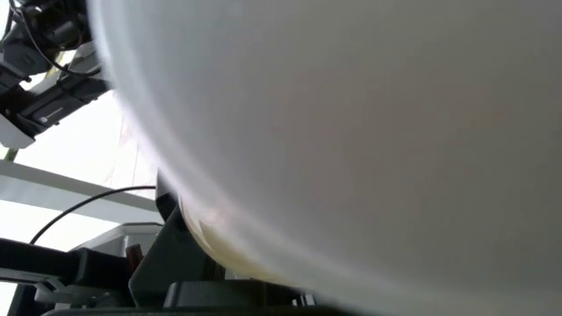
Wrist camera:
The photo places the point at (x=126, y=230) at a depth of 428 millimetres.
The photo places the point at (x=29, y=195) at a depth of 1210 millimetres.
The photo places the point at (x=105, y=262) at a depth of 315 millimetres.
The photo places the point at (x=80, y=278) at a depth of 287 millimetres.
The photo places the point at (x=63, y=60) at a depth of 433 millimetres.
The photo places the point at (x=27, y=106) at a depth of 462 millimetres.
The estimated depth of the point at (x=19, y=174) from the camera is 1155 millimetres.
